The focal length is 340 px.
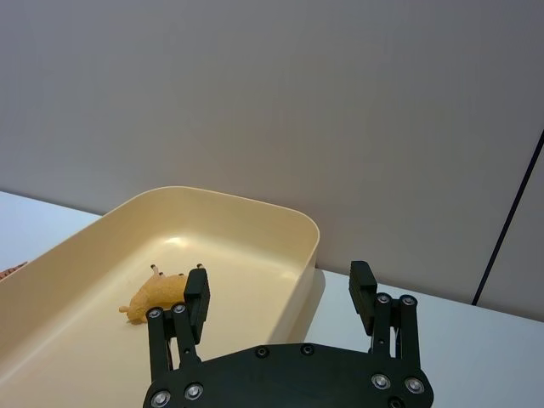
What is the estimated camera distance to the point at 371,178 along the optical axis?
0.326 metres

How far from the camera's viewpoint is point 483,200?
0.294 meters

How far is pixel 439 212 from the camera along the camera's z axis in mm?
317

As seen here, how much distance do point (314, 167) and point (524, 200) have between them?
18.4 cm

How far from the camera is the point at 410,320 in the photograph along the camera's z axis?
141 millimetres

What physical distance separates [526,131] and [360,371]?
246 mm

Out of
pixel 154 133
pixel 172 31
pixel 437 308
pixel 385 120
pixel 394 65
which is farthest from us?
pixel 154 133

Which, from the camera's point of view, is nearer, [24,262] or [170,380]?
[170,380]

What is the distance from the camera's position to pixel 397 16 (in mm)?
245

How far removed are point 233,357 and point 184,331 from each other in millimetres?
36

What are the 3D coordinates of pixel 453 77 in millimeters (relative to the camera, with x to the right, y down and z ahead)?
(139, -96, 252)

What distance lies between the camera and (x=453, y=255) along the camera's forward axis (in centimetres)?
33.6

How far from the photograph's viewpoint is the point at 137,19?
0.328 metres

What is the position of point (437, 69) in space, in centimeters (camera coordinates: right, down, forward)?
(12.7, -10.3, 25.4)

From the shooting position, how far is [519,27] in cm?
22.3

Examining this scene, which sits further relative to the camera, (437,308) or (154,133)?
(154,133)

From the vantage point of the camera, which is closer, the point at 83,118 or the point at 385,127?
the point at 385,127

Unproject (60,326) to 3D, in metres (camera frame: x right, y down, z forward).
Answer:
(-0.220, 0.128, 0.346)

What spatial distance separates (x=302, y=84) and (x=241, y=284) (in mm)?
230

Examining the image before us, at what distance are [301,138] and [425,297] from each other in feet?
0.725

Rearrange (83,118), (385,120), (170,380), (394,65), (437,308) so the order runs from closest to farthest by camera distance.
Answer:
(170,380) → (394,65) → (385,120) → (437,308) → (83,118)

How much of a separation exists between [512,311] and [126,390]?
386mm

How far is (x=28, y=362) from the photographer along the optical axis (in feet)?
1.038
